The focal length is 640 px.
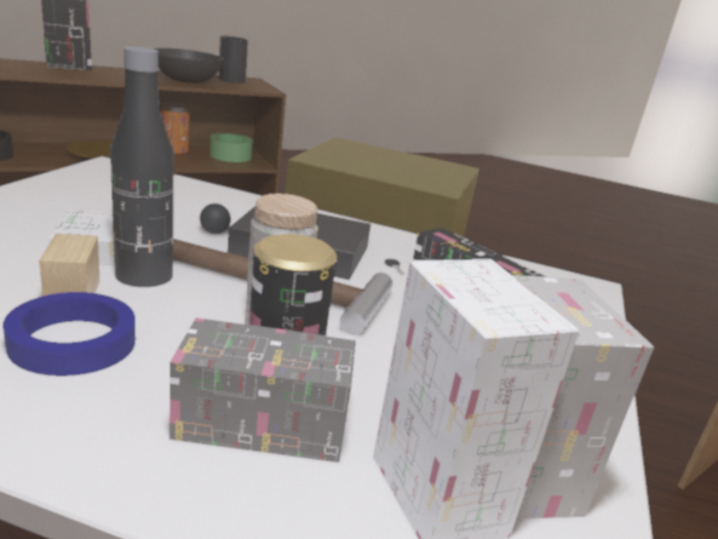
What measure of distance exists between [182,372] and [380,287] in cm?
30.0

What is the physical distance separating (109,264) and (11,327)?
188 mm

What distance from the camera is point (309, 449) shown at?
1.519 ft

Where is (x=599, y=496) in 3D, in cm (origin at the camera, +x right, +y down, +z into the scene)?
(18.2, 17.1, 47.3)

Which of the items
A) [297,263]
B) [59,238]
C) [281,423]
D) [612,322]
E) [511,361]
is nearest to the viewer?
[511,361]

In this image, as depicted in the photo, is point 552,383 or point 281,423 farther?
point 281,423

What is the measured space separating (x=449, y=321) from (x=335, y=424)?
136 mm

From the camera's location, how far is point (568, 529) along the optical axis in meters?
0.44

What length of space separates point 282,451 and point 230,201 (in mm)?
558

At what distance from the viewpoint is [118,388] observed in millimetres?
514

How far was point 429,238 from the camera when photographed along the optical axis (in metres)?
0.82

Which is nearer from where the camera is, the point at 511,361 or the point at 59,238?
the point at 511,361

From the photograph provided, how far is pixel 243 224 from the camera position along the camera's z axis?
780 mm

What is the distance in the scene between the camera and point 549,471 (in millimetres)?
424

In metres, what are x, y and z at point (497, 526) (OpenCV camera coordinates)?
(0.090, 0.168, 0.410)

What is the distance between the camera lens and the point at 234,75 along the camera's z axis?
5.432 feet

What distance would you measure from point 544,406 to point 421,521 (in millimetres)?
111

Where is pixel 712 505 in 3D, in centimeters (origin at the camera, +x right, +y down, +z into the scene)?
(90.3, 60.2, 159.8)

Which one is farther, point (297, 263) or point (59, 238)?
point (59, 238)

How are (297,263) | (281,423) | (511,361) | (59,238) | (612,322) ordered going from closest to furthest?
(511,361), (612,322), (281,423), (297,263), (59,238)

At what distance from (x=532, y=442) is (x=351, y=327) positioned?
0.930ft

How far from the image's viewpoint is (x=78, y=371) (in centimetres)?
52.0

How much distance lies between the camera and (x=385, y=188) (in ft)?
8.48
